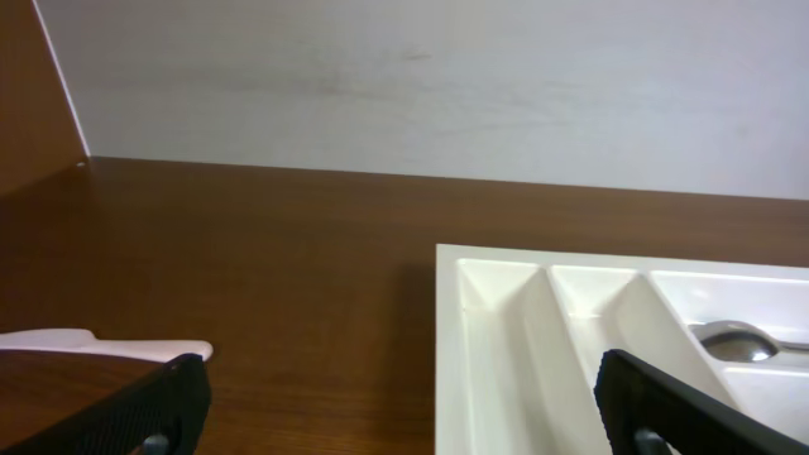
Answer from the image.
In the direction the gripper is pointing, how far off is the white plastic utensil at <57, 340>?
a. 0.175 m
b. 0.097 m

a.

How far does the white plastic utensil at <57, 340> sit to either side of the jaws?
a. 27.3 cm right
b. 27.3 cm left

b.

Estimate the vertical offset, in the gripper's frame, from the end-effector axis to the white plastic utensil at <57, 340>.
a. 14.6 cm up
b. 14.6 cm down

b.

